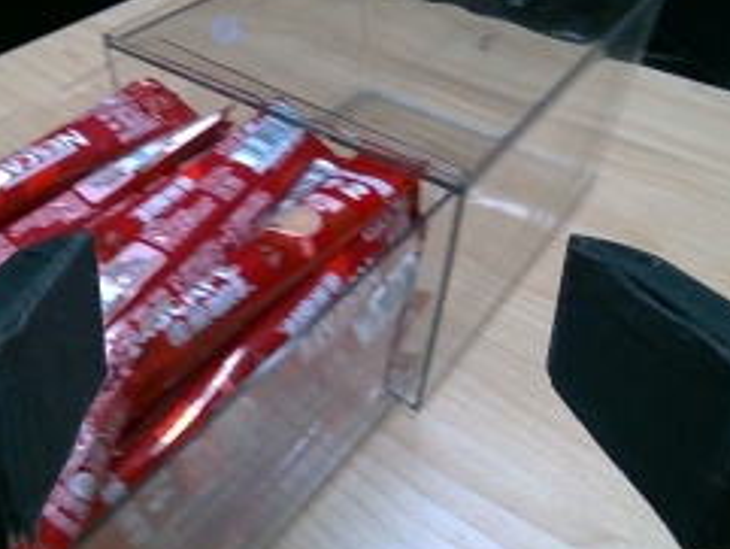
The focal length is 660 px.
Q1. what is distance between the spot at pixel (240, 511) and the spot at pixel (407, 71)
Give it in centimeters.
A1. 28.7 cm

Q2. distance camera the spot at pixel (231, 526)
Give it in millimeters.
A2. 183 mm

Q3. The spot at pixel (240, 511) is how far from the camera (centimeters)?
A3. 18.3 cm

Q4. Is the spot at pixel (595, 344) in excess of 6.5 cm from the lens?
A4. yes

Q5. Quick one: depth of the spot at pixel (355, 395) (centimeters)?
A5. 21.6 cm

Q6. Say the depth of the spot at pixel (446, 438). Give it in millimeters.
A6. 256 mm

